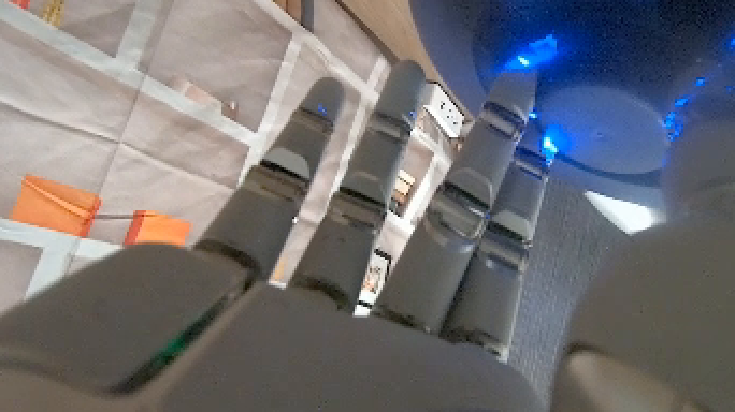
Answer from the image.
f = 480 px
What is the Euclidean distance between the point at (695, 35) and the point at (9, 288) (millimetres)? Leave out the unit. 542
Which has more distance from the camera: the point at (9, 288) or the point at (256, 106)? point at (256, 106)
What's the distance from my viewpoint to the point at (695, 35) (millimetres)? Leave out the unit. 108
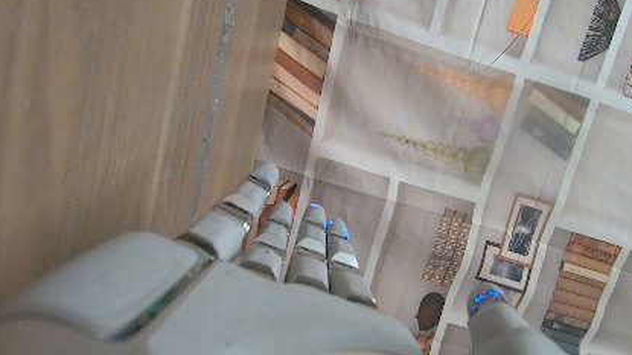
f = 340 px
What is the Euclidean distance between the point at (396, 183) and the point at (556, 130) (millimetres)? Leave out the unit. 291
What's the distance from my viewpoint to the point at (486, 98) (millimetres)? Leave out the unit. 569
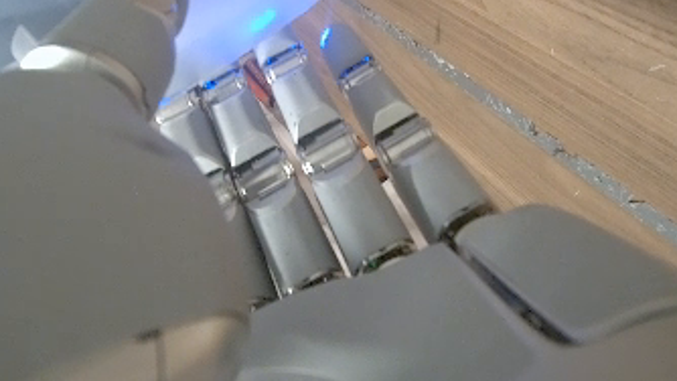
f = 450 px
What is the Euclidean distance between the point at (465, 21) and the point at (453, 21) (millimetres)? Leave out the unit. 16
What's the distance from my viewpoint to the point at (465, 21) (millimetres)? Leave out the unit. 372
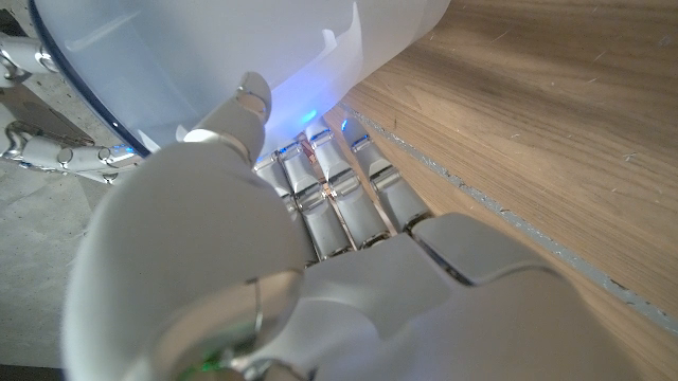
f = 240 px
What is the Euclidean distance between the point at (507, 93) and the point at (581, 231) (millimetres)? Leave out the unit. 148
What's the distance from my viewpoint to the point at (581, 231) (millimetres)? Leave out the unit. 239
